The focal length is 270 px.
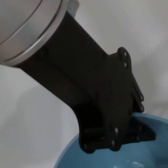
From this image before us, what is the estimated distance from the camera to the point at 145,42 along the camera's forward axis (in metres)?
0.382

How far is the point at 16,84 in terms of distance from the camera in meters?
0.457

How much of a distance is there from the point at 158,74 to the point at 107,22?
120mm

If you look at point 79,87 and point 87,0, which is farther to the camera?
point 87,0

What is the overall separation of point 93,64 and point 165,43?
203 millimetres

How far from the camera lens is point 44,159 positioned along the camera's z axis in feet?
1.275

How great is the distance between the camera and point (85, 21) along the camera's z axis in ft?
1.420

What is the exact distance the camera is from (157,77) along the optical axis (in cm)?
35.8

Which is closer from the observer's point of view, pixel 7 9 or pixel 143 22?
pixel 7 9

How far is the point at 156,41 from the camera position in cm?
37.6

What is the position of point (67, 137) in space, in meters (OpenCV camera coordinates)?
(-0.024, 0.075, 0.387)

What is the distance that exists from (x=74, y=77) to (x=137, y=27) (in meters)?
0.238

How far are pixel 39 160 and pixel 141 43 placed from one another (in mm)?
218

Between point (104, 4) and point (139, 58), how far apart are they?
11.4 centimetres

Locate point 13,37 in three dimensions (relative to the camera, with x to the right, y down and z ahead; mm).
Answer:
(-41, -27, 161)

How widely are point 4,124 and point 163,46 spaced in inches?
10.37

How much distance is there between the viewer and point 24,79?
0.454 meters

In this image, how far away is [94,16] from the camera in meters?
0.433

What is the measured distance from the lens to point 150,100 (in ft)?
1.161

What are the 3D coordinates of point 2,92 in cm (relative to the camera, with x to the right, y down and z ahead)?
(-13.4, 1.4, 45.8)
